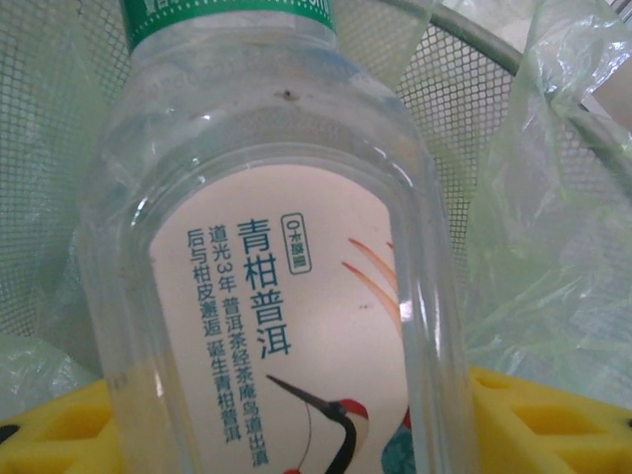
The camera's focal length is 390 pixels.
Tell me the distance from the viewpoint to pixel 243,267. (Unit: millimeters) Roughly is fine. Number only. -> 53
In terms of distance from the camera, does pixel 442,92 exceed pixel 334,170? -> Yep.
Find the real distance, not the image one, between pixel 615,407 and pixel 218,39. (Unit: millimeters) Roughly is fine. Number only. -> 95
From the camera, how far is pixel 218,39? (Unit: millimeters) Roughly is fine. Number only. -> 69
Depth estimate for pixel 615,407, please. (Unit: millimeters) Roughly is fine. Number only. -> 67
